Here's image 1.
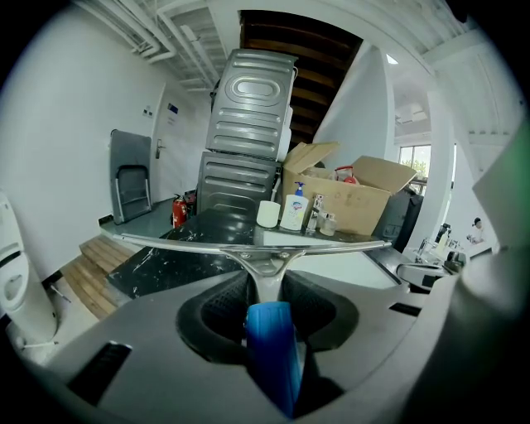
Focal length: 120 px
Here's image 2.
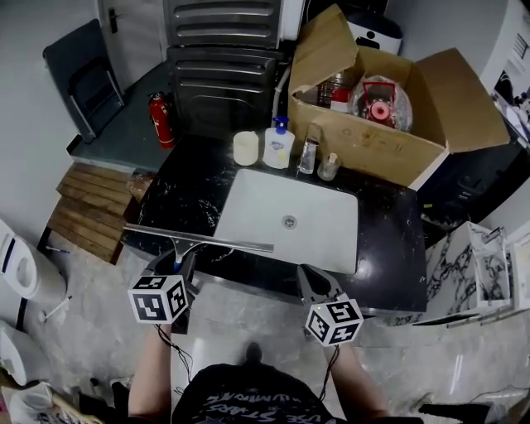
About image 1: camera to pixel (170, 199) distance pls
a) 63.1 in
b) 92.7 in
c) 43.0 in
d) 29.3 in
b) 92.7 in
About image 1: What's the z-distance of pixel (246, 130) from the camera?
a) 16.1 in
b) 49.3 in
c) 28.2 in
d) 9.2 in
c) 28.2 in
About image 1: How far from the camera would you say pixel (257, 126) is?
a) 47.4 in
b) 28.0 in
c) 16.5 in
b) 28.0 in
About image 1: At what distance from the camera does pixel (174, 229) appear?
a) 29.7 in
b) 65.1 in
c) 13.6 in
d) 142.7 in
c) 13.6 in
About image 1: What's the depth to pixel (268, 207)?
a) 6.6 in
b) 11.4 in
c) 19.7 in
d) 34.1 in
c) 19.7 in
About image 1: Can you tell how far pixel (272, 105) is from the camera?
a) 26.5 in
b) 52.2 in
a) 26.5 in
